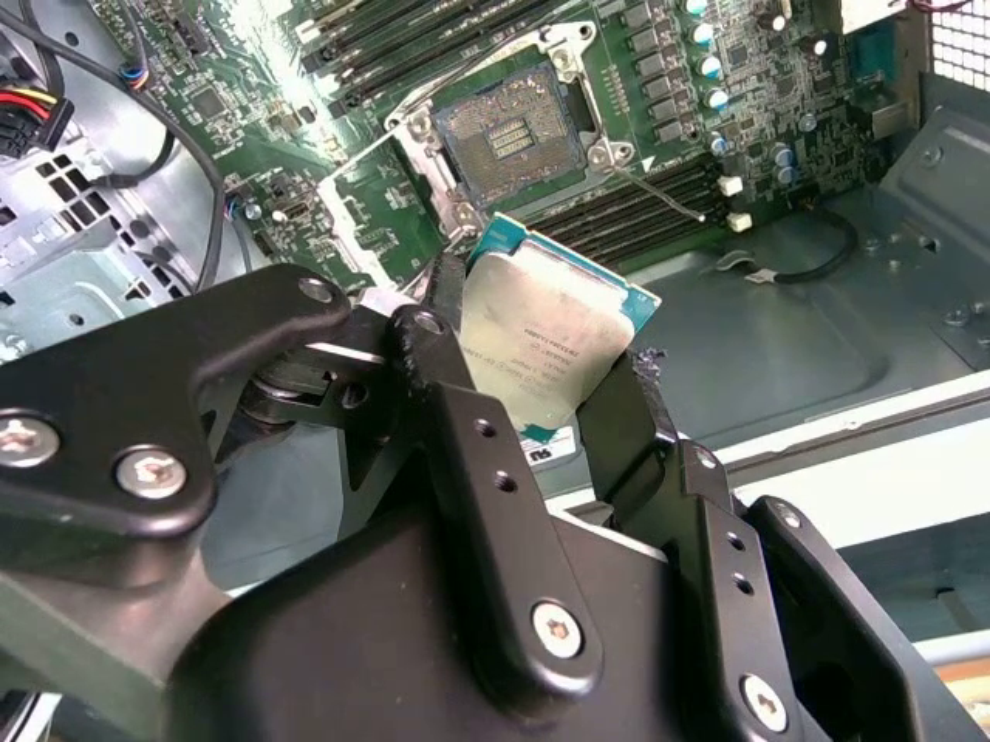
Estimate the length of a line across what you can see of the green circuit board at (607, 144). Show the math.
Actual size ≈ 31.8 cm
Edges: (203, 144), (868, 144)
Apparent size = 868 - 203 = 665 px
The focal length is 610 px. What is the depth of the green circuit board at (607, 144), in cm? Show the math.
Depth = focal length * actual size / apparent size = 610 * 31.8 / 665 = 29.2 cm
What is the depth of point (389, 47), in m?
0.265
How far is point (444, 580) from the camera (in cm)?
7.1
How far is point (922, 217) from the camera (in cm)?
22.8
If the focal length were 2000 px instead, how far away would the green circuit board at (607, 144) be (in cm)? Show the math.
Depth = focal length * actual size / apparent size = 2000 * 31.8 / 665 = 95.6 cm
